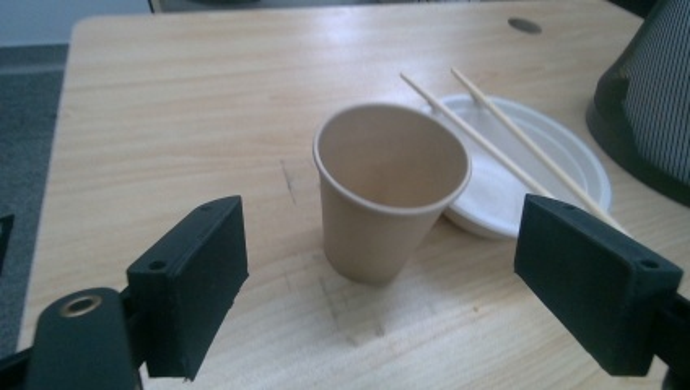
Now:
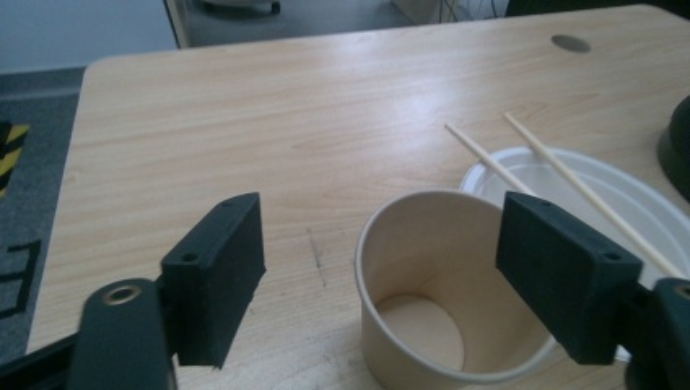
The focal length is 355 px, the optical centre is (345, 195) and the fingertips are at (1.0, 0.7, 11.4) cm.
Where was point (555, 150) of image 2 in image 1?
[494, 98]
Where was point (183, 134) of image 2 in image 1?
[169, 83]
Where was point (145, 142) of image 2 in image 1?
[135, 88]
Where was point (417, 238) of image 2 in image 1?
[368, 149]
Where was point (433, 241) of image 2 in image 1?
[382, 153]
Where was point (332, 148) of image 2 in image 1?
[305, 99]
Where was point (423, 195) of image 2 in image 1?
[371, 107]
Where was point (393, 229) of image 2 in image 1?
[345, 137]
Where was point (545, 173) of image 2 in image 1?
[485, 116]
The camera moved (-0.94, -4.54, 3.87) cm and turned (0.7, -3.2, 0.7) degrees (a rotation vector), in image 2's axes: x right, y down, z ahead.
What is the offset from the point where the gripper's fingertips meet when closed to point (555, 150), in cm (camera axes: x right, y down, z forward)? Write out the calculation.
Same point in image 1: (494, 98)
Lens distortion: small
Corrected for the turn = (494, 98) rotated by (-0.7, 3.2, -0.7) degrees = (516, 98)
Disparity in y = 98 - 150 = -52 px
Pixels from centre = 98 - 195 = -97 px
Depth = (focal length × move down - pixels from centre × move ahead) / disparity = (355 × (-4.54) - (-97) × 3.87) / (-52) = (-1611.7 - (-375.39)) / (-52) = -1236.31 / (-52) = 23.8 cm
Right of the camera = (x - centre x) × depth / focal length = (555 - 345) × 23.8 / 355 = 14.1 cm
Down from the camera = (y - centre y) × depth / focal length = (150 - 195) × 23.8 / 355 = -3.0 cm
From the fingertips = (right, down, depth) - fingertips = (14.1, -3.0, 23.8) - (1.0, 0.7, 11.4) = (13.1, -3.7, 12.4) cm
Would the fingertips close on that exact spot? no
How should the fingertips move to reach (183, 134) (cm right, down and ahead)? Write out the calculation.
Same point in image 1: (169, 83)
Lens distortion: small
Corrected for the turn = (169, 83) rotated by (-0.7, 3.2, -0.7) degrees = (192, 93)
Disparity in y = 93 - 134 = -41 px
Pixels from centre = 93 - 195 = -102 px
Depth = (focal length × move down - pixels from centre × move ahead) / disparity = (355 × (-4.54) - (-102) × 3.87) / (-41) = (-1611.7 - (-394.74)) / (-41) = -1216.96 / (-41) = 29.7 cm
Right of the camera ≈ -13.8 cm
Down from the camera ≈ -5.2 cm
From the fingertips = (right, down, depth) - fingertips = (-13.8, -5.2, 29.7) - (1.0, 0.7, 11.4) = (-14.8, -5.9, 18.3) cm
Would the fingertips close on that exact spot? no
